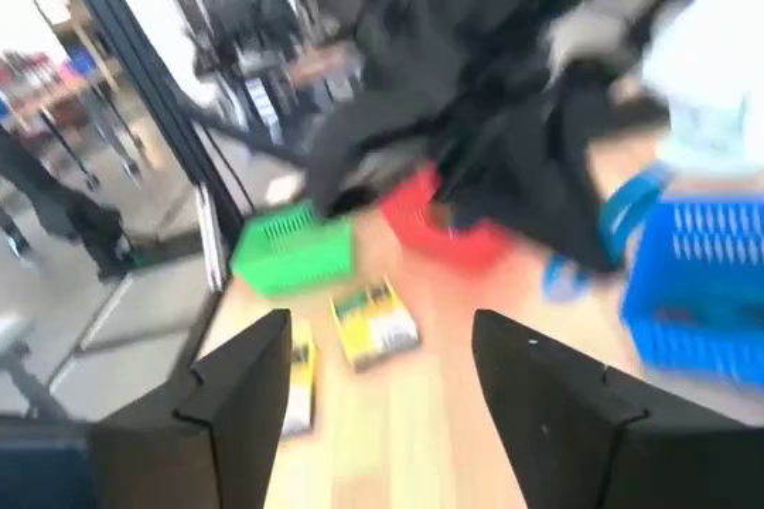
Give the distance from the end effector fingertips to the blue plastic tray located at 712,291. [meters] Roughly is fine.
About 0.37 meters.

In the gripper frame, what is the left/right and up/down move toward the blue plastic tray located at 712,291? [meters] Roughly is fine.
Right 0.28 meters; down 0.10 meters.

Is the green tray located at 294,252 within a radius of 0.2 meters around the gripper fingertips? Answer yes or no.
No.

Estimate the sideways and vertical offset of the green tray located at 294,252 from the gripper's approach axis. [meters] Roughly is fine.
Left 0.07 meters; down 0.14 meters.

